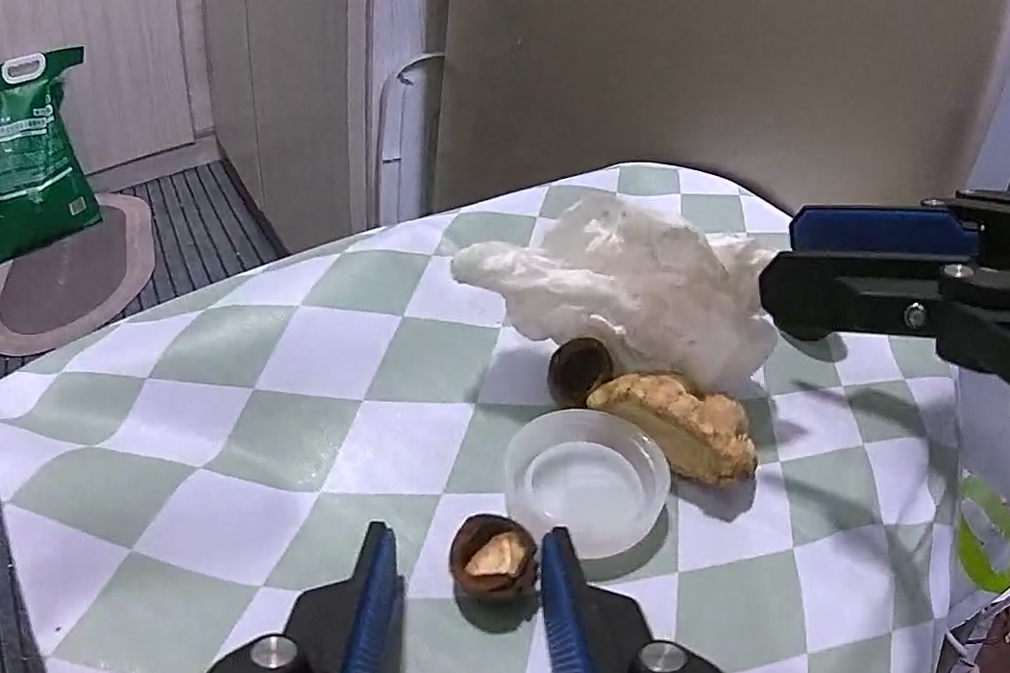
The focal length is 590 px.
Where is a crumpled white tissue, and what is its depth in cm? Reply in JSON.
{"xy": [627, 286], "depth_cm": 15.0}
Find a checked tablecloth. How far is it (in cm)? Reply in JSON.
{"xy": [239, 430], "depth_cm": 14.7}
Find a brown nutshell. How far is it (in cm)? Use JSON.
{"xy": [494, 561], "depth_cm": 12.1}
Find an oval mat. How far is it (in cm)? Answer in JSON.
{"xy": [67, 278], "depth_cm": 91.6}
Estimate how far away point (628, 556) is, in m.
0.127
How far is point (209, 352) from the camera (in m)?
0.157
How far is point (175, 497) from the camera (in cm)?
12.5
